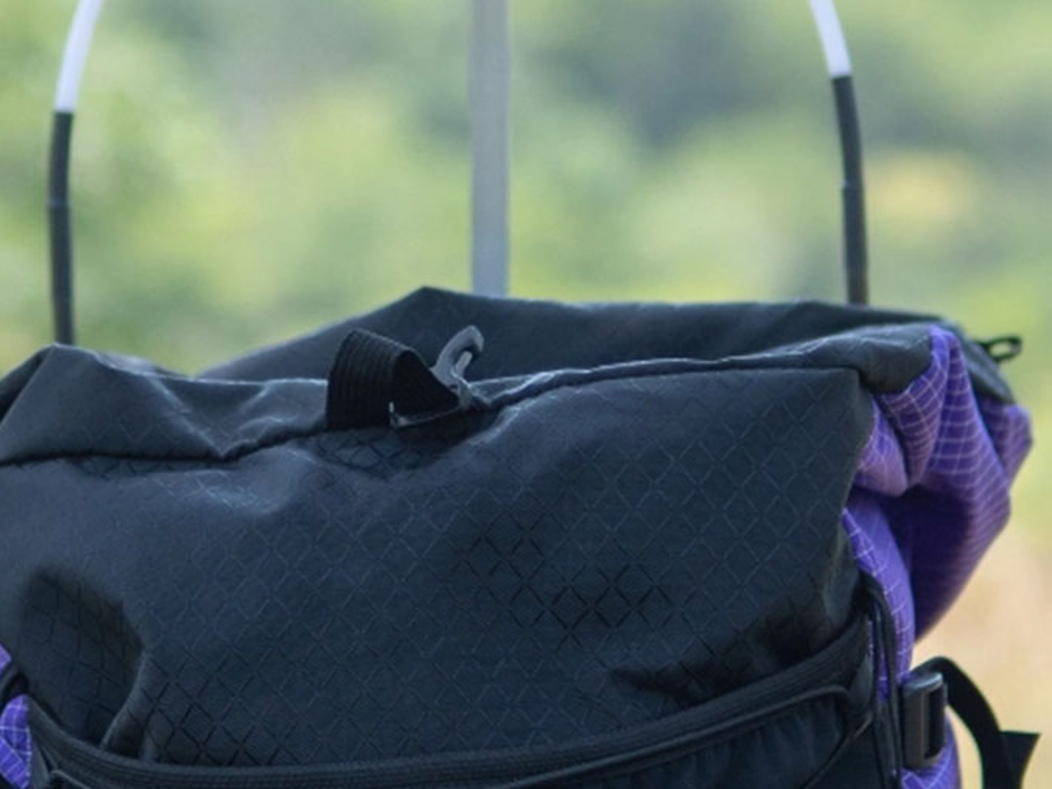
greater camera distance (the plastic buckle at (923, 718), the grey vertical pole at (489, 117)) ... grey vertical pole
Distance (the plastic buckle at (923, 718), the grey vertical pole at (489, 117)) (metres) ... 0.31
